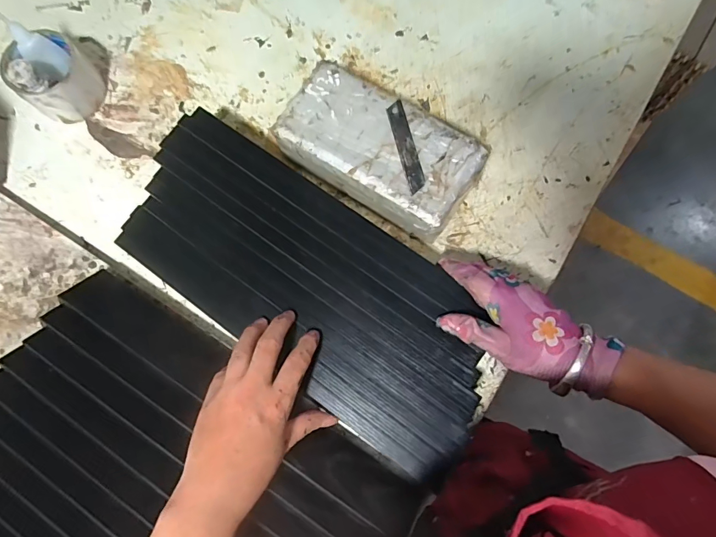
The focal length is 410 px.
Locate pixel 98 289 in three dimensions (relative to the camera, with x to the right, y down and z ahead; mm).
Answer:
(-267, 21, 422)

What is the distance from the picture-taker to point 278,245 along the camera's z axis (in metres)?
0.41

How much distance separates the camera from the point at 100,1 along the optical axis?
54.9 cm

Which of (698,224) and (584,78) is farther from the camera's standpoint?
(698,224)

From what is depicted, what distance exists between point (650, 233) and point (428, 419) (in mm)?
1437

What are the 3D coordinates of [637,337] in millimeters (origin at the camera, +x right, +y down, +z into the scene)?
(911, 226, 1338)

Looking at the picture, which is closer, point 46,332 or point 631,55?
point 46,332

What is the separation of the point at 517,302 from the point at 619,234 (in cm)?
122.8

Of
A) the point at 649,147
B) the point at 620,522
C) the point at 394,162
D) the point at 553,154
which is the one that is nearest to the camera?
the point at 620,522

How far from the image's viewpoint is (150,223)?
42.3 cm

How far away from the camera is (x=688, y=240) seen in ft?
4.51

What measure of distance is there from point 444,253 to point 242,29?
391mm

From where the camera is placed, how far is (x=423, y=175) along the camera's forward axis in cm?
40.5

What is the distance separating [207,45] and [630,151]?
1372 millimetres

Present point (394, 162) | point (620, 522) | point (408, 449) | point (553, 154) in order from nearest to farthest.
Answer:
point (620, 522)
point (408, 449)
point (394, 162)
point (553, 154)

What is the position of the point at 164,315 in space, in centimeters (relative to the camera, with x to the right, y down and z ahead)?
(-20.3, 4.9, 43.2)

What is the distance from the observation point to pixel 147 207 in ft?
1.40

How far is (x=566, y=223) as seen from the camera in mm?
456

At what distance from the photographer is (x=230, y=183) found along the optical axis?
1.406 feet

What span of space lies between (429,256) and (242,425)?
0.26 meters

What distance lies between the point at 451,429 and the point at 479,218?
22.9 centimetres

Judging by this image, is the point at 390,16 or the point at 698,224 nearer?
the point at 390,16

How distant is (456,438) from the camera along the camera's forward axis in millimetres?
366
